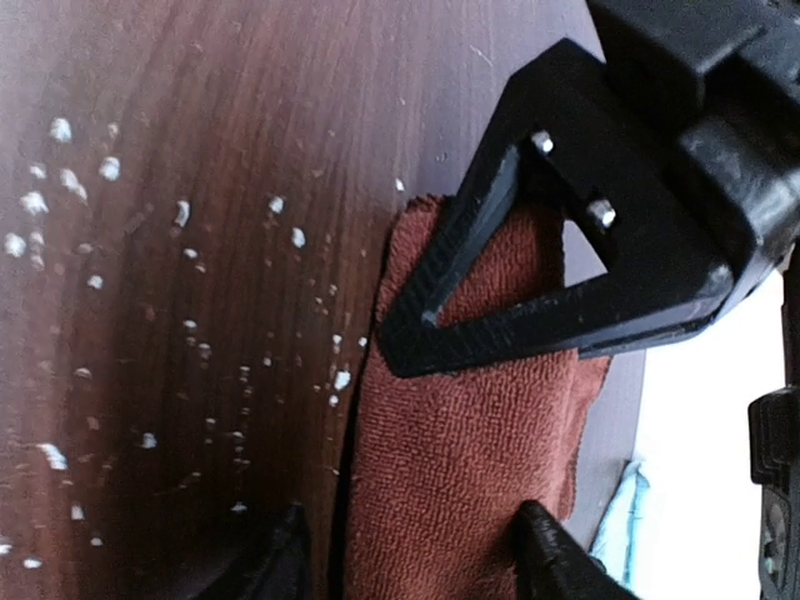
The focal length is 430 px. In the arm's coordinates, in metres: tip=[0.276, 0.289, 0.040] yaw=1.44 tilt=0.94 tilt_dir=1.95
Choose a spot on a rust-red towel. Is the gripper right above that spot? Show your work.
Rust-red towel: at (454, 449)
Where the gripper would land: (392, 515)
Offset right in the picture ≈ 0.012 m
Offset up in the picture ≈ 0.017 m
Picture right, in the arm's axes = (cos(yaw), sin(yaw)) = (cos(1.44), sin(1.44)) = (0.130, 0.991)
Picture up, in the arm's axes = (-sin(yaw), cos(yaw)) = (-0.991, 0.130)
Move = offset right · picture right + offset up · picture up = 0.012 · (0.130, 0.991) + 0.017 · (-0.991, 0.130) = (-0.015, 0.014) m
Target = tip + move = (0.276, 0.289) + (-0.015, 0.014) = (0.261, 0.303) m
Distance to move = √((-0.015)² + 0.014²) = 0.021 m
Lined up (within 0.02 m)? 0.021 ≥ 0.02, so no
